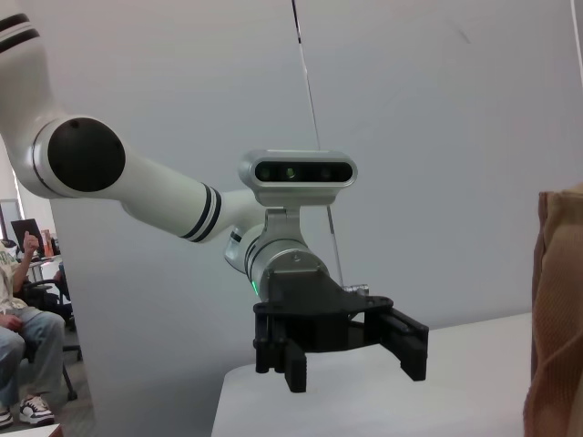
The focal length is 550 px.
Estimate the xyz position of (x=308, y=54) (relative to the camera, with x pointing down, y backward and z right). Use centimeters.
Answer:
(-24.2, -80.6, 1.6)

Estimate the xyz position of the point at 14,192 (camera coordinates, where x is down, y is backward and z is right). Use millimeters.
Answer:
(-217, -4434, -2256)

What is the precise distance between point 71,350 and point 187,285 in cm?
293.3

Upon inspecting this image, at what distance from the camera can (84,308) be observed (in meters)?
0.808

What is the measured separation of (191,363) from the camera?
2.705 ft

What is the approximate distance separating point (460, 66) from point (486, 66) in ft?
0.129

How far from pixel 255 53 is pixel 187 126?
0.145 meters

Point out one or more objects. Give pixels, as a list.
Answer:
- bag [557,310]

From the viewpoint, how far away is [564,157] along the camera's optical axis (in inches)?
33.08

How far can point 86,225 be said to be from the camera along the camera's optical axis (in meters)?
0.800

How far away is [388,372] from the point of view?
0.676 meters

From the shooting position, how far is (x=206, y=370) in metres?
0.826

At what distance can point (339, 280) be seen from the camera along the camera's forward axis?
83.9 cm

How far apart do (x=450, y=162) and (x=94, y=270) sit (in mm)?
549

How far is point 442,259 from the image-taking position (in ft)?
2.764
